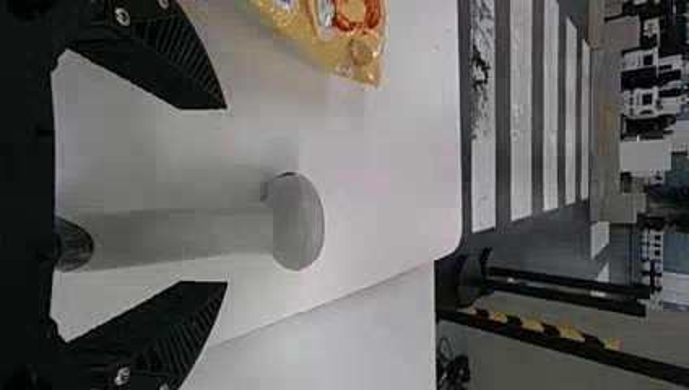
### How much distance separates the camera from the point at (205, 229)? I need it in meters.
The depth is 0.200m.

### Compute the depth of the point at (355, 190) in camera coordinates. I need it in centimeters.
I'd say 36.7cm.

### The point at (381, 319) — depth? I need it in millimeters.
It's roughly 435mm from the lens.

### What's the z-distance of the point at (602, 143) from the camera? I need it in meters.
5.615m, roughly.

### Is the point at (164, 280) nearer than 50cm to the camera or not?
Yes.

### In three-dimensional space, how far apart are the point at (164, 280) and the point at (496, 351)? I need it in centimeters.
My estimate is 232.8cm.

